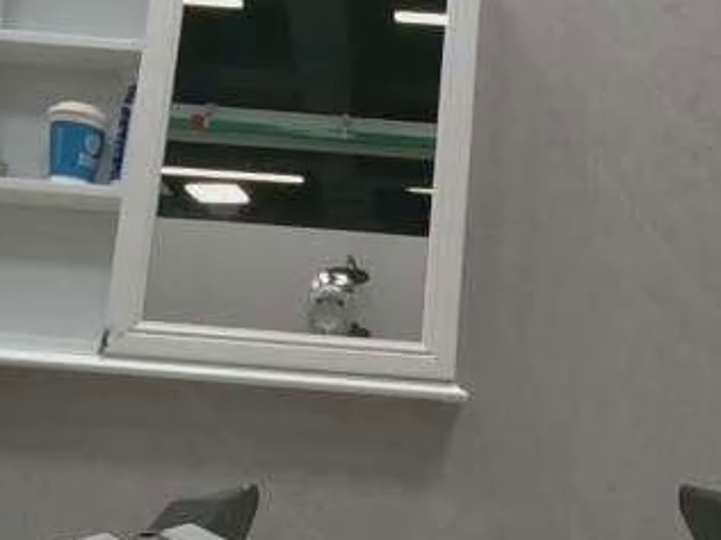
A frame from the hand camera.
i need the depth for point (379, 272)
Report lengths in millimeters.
approximately 1244 millimeters
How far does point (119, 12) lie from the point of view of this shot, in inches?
approximately 55.9 inches
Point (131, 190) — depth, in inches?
approximately 49.7 inches
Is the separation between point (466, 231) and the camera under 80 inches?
yes
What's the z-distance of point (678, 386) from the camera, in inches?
approximately 50.5 inches
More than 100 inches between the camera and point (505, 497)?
no
